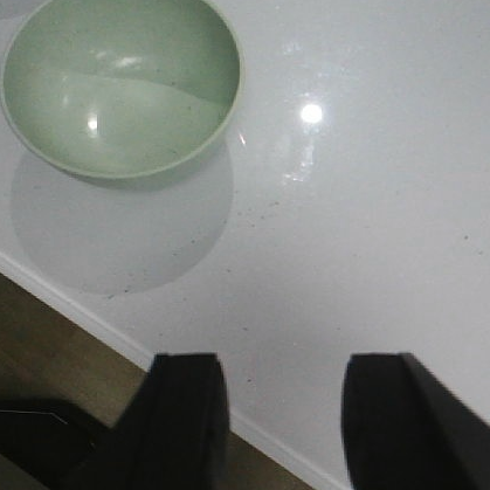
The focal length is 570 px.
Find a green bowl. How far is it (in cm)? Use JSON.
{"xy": [121, 74], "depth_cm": 37.1}
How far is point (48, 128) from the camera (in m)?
0.340
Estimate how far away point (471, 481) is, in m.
0.072
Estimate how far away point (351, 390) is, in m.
0.101
